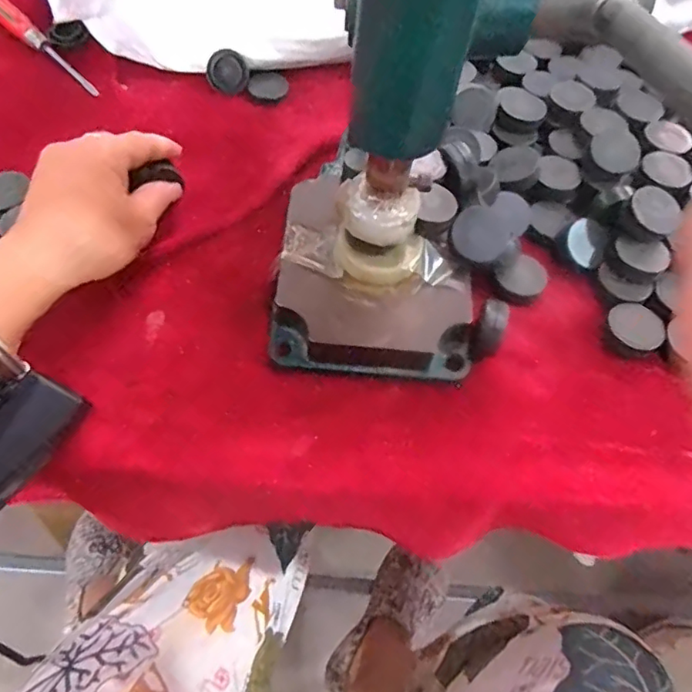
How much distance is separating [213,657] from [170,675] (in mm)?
33

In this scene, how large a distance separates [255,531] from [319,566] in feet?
1.716

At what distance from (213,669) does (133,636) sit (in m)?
0.062

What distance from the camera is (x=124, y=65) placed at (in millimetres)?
443

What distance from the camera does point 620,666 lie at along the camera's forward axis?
1.298 feet

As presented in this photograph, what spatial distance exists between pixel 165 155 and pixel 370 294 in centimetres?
16.0

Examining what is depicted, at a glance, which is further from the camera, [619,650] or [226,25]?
[226,25]

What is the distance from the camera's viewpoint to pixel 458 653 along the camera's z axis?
0.490 meters

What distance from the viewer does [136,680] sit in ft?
1.216

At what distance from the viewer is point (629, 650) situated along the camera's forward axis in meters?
0.406

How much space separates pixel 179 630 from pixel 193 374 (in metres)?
0.193

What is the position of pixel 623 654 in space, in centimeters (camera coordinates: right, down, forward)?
(19.0, 21.1, 40.0)

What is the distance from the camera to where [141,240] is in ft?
1.009

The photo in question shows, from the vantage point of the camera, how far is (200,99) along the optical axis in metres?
0.437

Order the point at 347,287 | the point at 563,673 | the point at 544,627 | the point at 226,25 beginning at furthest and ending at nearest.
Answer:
the point at 226,25 > the point at 544,627 > the point at 563,673 > the point at 347,287

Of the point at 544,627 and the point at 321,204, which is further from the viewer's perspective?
the point at 544,627

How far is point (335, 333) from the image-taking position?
302 mm

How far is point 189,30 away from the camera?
1.624ft

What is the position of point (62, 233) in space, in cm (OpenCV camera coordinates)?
(-14.8, -5.9, 27.8)

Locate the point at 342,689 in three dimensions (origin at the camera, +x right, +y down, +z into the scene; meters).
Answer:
(-0.005, 0.416, 0.692)

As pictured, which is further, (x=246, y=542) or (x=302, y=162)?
(x=246, y=542)

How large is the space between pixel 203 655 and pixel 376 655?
376mm

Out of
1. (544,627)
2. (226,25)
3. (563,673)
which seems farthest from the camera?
(226,25)
